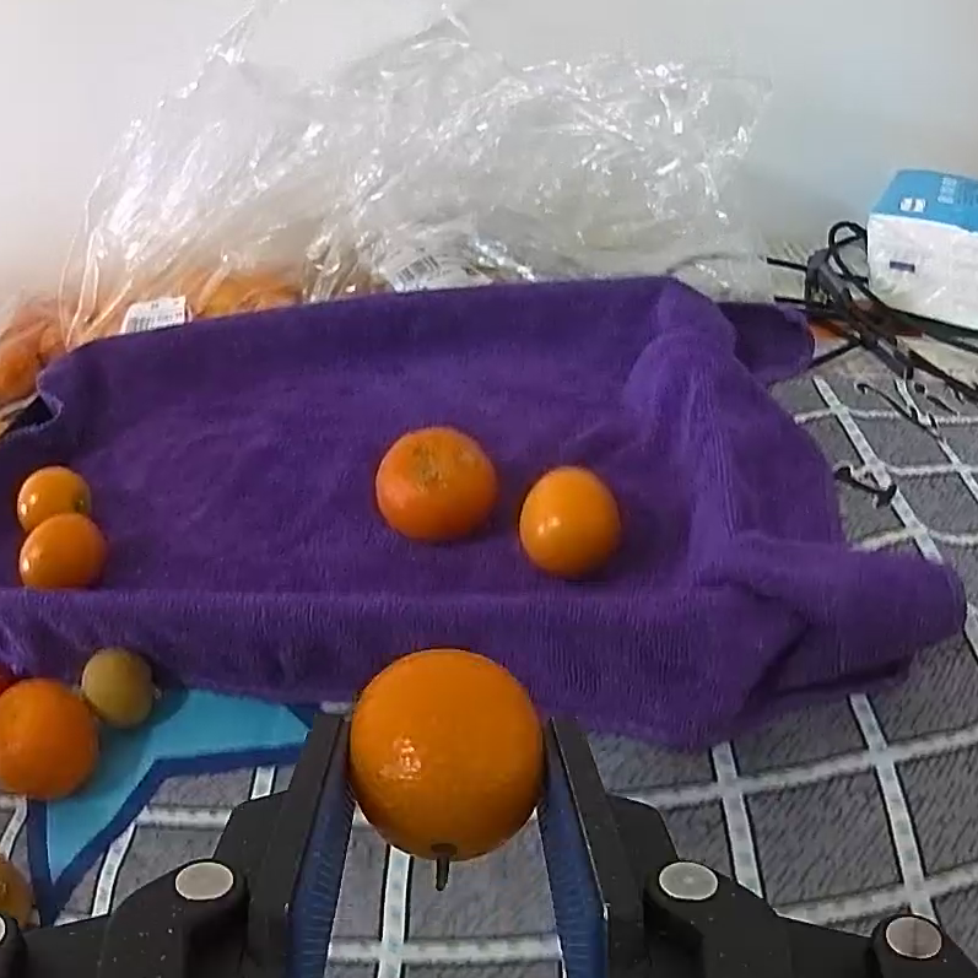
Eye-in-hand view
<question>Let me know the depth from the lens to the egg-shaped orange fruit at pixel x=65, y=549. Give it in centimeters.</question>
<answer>25.9 cm</answer>
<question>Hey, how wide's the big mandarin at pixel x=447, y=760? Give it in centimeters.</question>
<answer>3.0 cm</answer>
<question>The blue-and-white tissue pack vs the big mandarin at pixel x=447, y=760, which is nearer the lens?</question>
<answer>the big mandarin</answer>
